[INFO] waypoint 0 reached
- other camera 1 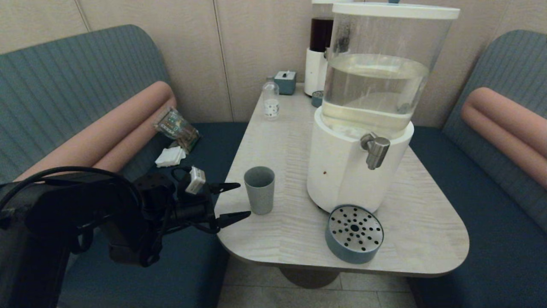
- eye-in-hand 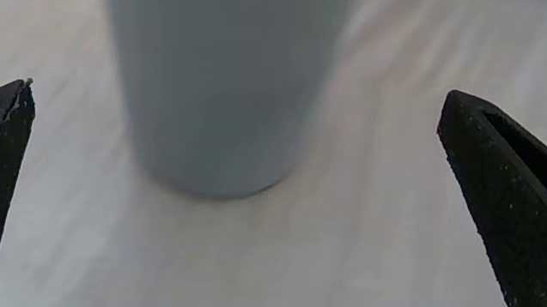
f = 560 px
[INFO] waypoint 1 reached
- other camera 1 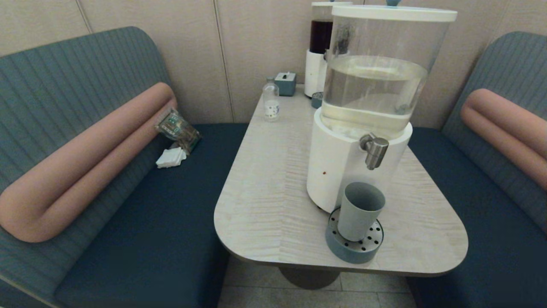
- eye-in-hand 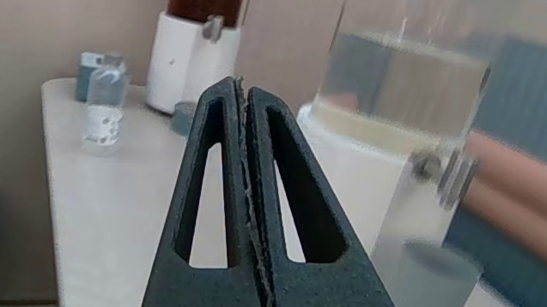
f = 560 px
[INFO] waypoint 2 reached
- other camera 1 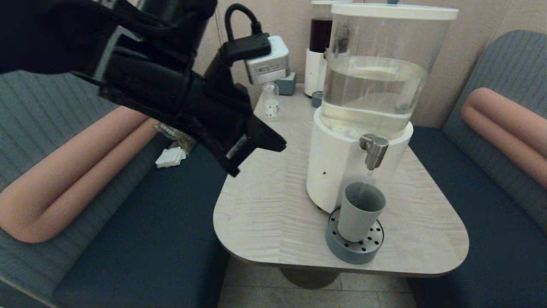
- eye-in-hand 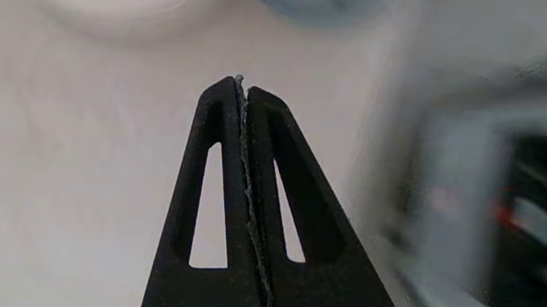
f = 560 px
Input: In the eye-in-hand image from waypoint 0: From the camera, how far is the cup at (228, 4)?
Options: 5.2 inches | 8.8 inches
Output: 5.2 inches
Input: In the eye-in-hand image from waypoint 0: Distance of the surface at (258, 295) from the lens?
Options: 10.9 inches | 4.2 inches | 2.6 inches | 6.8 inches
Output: 6.8 inches
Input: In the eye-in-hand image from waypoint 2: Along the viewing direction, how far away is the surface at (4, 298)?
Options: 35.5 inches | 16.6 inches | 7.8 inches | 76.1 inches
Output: 16.6 inches
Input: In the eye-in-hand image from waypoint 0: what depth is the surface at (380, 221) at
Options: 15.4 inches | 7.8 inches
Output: 7.8 inches
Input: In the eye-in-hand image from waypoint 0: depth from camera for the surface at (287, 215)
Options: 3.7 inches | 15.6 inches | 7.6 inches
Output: 7.6 inches
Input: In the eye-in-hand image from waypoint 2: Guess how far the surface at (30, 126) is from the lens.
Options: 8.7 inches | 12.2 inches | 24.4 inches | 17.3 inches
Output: 17.3 inches
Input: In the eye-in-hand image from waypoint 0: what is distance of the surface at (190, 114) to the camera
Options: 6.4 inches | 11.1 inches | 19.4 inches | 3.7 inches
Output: 6.4 inches
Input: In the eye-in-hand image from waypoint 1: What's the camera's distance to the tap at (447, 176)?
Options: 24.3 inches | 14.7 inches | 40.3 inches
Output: 24.3 inches
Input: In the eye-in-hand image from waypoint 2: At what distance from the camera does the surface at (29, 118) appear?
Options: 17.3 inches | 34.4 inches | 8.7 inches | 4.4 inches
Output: 17.3 inches
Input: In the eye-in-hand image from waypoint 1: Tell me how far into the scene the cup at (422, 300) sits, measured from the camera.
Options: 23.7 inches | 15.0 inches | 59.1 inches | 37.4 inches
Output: 23.7 inches
